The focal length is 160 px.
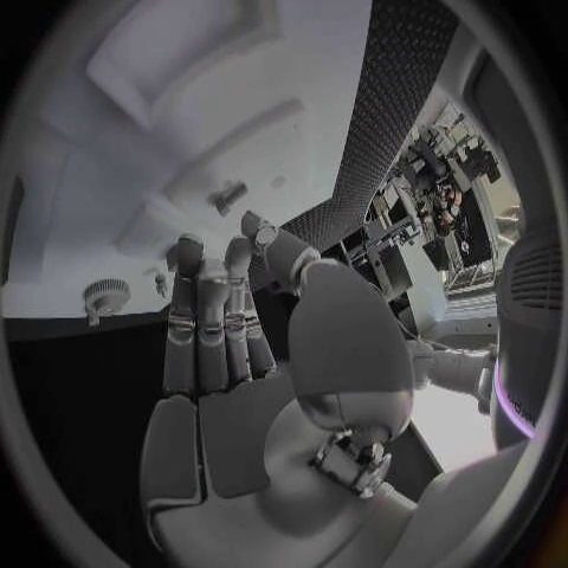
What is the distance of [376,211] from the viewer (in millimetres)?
1193

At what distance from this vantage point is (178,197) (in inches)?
3.96

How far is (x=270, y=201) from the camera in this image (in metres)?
0.173

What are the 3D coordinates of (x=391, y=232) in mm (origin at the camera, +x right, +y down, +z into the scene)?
(898, -329, 1077)

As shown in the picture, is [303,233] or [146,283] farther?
[303,233]

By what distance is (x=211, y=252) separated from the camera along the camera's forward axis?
0.671ft

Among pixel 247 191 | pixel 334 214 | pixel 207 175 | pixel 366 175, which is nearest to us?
pixel 207 175

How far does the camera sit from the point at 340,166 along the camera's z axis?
6.95 inches

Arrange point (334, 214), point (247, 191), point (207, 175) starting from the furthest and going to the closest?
point (334, 214), point (247, 191), point (207, 175)

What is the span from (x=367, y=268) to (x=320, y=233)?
1.020 meters

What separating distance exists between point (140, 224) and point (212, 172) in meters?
0.069

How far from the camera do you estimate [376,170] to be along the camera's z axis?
21.8 cm

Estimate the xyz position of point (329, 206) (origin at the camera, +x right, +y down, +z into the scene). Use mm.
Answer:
(93, -115, 277)

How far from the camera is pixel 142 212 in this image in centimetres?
9.1

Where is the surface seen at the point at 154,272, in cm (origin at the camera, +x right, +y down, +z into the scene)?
(-15.9, -1.1, 16.5)

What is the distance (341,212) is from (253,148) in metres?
0.281

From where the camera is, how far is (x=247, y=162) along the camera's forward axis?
10.8cm

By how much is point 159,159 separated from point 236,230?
4.83 inches

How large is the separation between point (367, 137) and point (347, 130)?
1.92 inches

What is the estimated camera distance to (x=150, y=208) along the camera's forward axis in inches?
3.68

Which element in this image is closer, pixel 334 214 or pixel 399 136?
pixel 399 136

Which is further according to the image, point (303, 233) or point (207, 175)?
point (303, 233)
